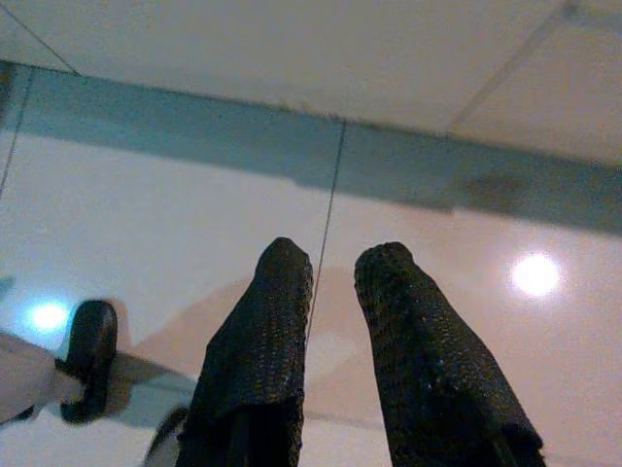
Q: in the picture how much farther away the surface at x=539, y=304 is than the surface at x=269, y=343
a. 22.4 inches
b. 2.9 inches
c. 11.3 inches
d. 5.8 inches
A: a
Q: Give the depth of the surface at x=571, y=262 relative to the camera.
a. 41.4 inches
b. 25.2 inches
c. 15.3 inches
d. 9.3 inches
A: b
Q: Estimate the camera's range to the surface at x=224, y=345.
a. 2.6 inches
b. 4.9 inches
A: a
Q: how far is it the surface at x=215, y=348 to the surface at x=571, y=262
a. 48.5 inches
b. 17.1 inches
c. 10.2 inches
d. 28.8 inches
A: d
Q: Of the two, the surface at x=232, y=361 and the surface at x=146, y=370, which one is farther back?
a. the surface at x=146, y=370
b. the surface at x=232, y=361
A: a
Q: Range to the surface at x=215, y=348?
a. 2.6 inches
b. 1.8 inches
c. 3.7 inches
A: a
